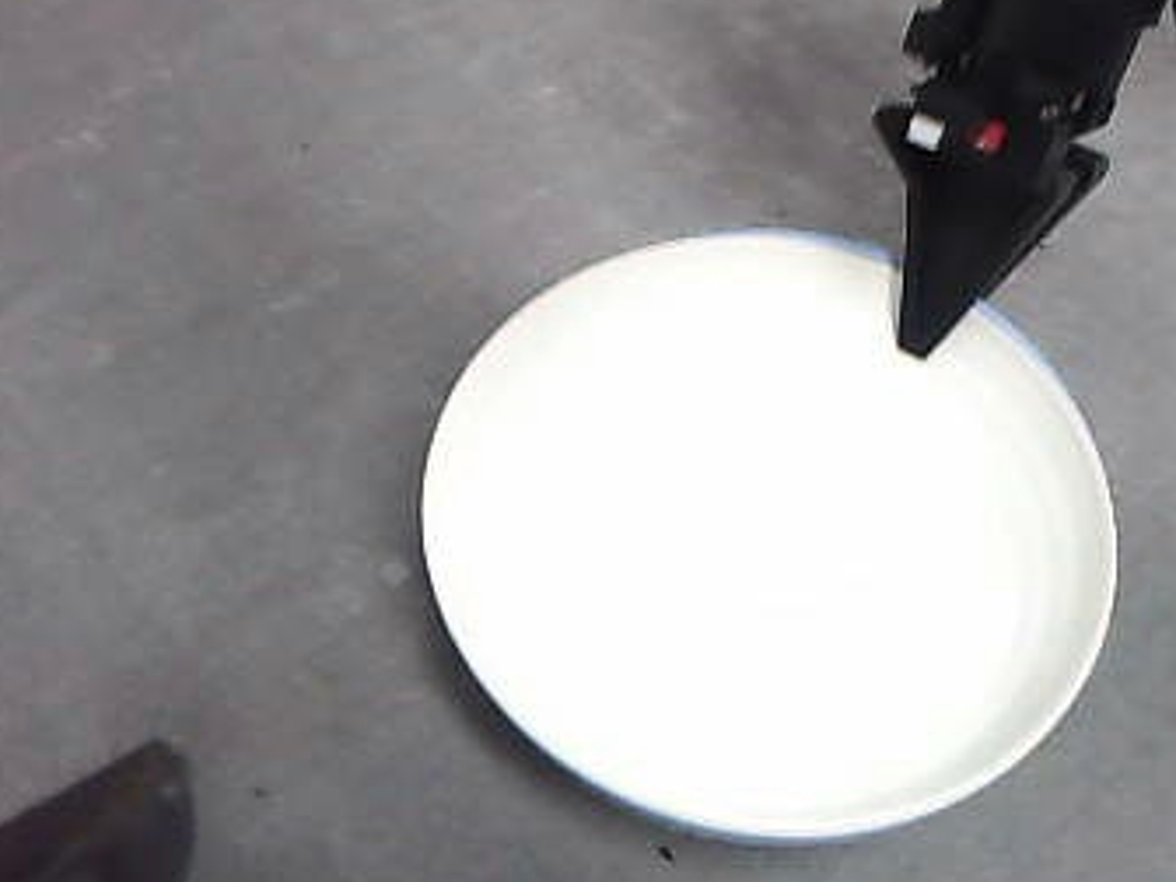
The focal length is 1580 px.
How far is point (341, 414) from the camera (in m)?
0.570
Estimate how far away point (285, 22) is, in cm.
71.5
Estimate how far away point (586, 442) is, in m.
0.522
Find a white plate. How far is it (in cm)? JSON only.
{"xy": [778, 572], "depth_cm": 50.6}
